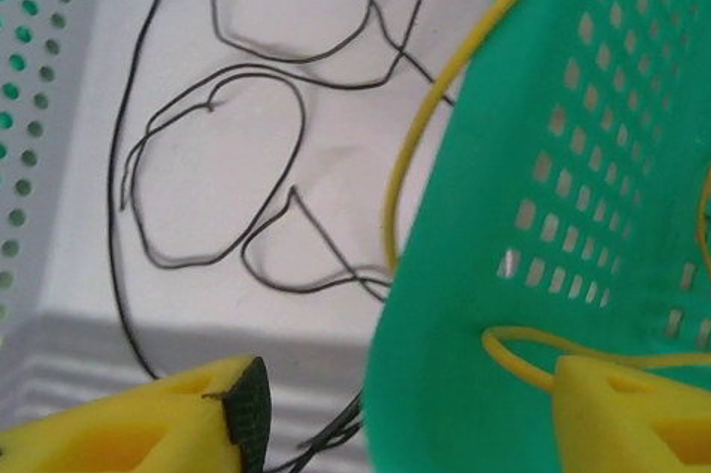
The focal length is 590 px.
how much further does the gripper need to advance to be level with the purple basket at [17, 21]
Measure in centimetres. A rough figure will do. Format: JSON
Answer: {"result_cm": 22}
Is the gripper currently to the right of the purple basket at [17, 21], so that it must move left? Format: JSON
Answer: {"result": true}
